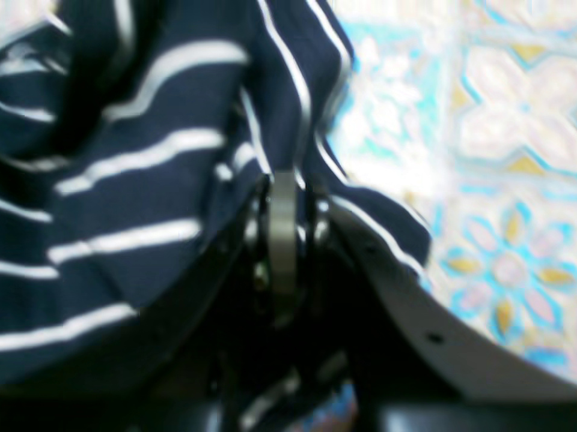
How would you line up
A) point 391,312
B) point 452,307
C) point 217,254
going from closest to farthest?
point 391,312
point 217,254
point 452,307

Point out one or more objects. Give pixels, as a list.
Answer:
- striped fabric (89, 210)

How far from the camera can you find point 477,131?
17.9 cm

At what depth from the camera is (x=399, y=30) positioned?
0.20 metres

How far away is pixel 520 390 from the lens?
4.4 cm

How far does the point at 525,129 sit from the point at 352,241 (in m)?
0.16

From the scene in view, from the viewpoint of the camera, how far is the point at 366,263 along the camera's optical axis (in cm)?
7.4

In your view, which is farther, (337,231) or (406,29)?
(406,29)

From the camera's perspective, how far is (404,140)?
18.0 centimetres

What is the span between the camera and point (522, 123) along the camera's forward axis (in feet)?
0.59

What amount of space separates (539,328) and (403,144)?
4.49 inches

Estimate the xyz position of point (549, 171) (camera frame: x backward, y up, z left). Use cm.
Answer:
(-17.3, 2.4, -14.0)

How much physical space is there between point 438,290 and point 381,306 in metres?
0.12

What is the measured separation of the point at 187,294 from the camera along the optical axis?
6.8cm

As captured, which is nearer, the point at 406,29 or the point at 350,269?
the point at 350,269

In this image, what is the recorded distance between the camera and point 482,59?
18.8 centimetres

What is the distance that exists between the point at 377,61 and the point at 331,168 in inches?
2.88

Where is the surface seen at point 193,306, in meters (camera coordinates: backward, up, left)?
(-0.064, -0.018, 0.018)
